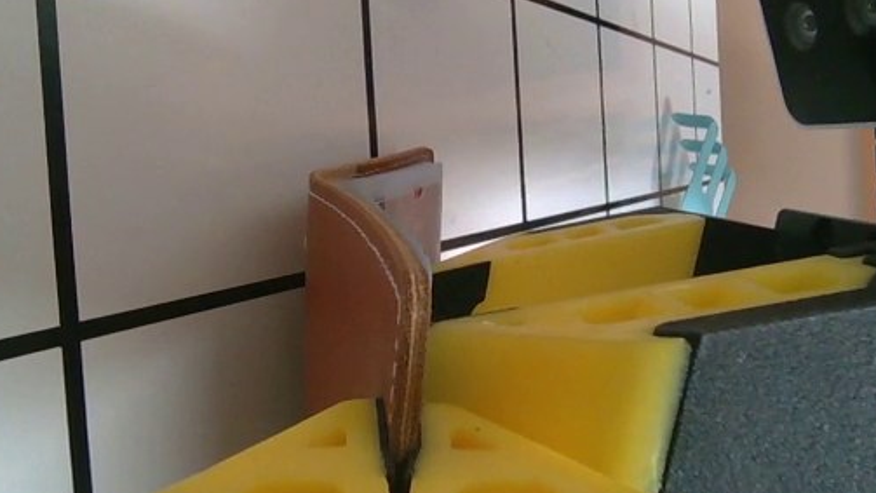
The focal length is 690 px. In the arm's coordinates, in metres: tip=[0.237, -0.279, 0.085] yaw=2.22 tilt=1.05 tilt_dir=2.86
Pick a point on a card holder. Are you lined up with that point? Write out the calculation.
Card holder: pixel (361, 291)
Where the gripper would land if it went straight down: (89, 376)
Gap right in the image ~ 0.013 m
Gap up in the image ~ 0.019 m
Image right, in the arm's axes = (cos(yaw), sin(yaw)) = (cos(2.22), sin(2.22)) = (-0.605, 0.797)
Image up, in the arm's axes = (-sin(yaw), cos(yaw)) = (-0.797, -0.605)
Move = gap right * image right + gap up * image up = 0.013 * (-0.605, 0.797) + 0.019 * (-0.797, -0.605) = (-0.023, -0.001) m
Goal = tip + move = (0.237, -0.279) + (-0.023, -0.001) = (0.214, -0.280) m
Distance to move = sqrt((-0.023)**2 + (-0.001)**2) = 0.023 m
Lined up (within 0.02 m)? 0.023 >= 0.02, so no
